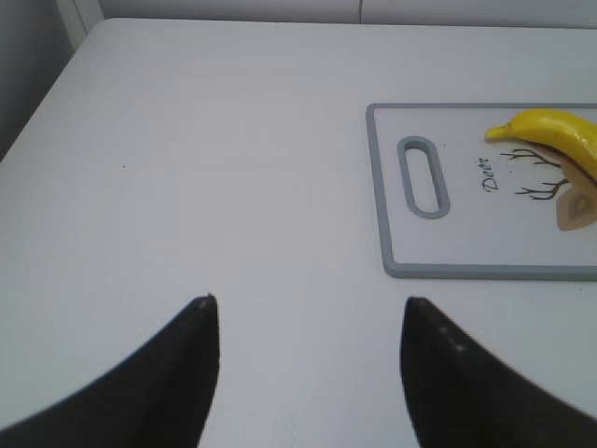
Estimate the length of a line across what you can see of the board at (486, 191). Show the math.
True span ≈ 18.0 cm
Endpoints: (374, 191), (563, 191)
Span in pixels = 563 - 374 = 189 px
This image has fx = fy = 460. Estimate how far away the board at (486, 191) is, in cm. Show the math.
Depth = focal length · true span / span in pixels = 460 · 18.0 / 189 = 43.8 cm
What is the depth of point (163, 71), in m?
0.590
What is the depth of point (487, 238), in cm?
41.0
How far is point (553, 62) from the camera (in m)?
0.589
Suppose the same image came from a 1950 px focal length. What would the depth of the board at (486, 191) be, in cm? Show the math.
Depth = focal length · true span / span in pixels = 1950 · 18.0 / 189 = 185.7 cm
